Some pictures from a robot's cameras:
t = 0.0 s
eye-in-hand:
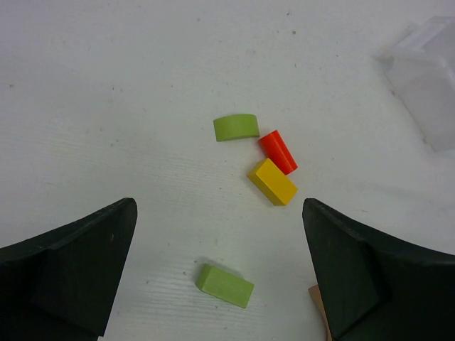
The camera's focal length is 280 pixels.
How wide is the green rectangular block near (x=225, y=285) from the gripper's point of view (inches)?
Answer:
1.0
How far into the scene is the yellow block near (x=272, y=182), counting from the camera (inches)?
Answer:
11.8
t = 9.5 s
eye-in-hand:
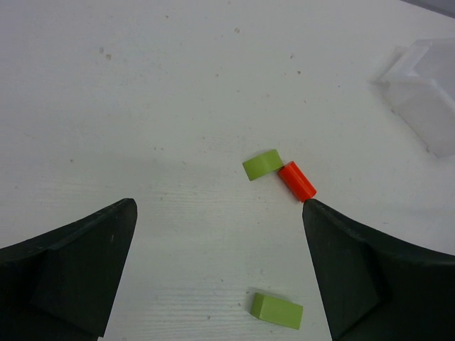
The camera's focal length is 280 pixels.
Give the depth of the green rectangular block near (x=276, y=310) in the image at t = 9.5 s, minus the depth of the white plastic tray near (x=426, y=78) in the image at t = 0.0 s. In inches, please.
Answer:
-2.5
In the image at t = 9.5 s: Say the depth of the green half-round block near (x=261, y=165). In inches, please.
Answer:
13.5
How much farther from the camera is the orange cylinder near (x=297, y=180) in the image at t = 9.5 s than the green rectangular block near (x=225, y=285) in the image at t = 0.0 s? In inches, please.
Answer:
3.1
